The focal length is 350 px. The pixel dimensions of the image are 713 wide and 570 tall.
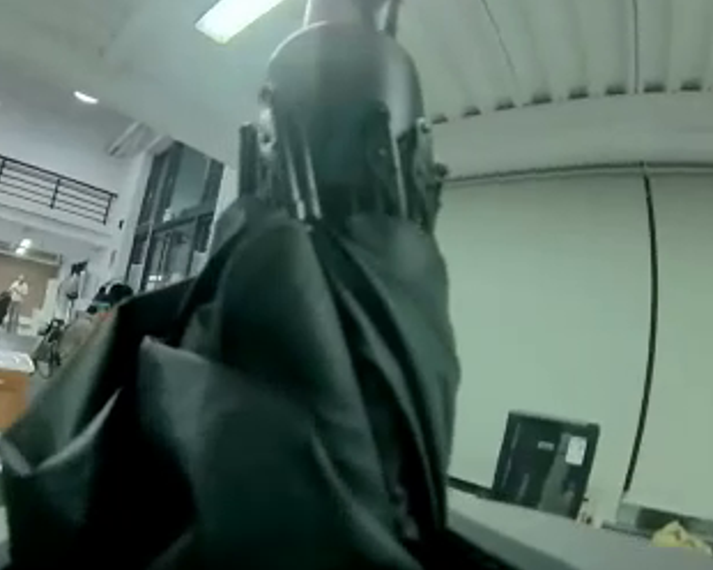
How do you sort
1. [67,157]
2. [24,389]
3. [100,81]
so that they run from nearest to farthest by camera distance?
[24,389] < [100,81] < [67,157]

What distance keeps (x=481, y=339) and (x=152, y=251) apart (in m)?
5.878

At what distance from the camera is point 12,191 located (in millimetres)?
4990

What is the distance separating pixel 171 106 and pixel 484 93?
2.255m

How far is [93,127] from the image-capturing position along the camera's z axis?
609.9 cm

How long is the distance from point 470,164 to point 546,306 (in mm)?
1113

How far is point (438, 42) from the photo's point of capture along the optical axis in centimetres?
187.5

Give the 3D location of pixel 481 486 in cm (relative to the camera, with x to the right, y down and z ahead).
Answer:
(90.2, 130.2, 216.3)

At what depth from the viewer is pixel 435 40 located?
6.108 feet

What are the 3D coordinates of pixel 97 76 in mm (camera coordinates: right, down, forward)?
(-1719, -1579, 1864)

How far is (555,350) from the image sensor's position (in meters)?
2.170

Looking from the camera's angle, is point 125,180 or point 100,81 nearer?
point 100,81

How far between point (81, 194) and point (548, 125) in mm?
8553

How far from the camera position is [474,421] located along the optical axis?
2.315m

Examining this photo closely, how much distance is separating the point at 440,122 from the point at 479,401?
2.014 m

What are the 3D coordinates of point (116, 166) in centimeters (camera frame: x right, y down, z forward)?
(-558.0, -307.3, 691.8)

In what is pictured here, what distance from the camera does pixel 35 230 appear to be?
5.652 metres

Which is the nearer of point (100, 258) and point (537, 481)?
point (537, 481)

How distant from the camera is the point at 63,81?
68.25 inches

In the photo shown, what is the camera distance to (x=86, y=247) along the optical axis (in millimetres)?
6619

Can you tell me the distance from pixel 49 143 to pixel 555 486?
945.9 cm

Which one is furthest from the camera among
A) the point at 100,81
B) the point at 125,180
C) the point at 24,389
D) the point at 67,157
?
the point at 125,180

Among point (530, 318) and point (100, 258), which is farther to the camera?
point (100, 258)
